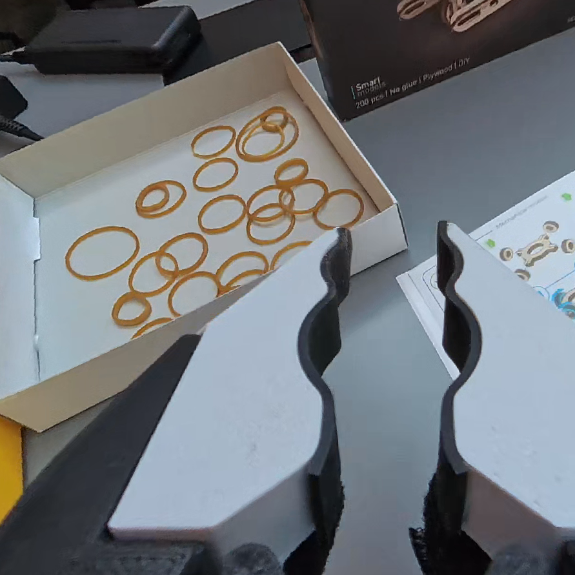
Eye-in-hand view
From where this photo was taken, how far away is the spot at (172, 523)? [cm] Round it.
7
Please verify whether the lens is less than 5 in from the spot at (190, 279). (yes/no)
no
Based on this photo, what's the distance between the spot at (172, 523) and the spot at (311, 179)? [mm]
243
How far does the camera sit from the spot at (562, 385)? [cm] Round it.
8
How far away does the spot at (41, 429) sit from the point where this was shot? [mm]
256
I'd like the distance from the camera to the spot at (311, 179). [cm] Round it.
29
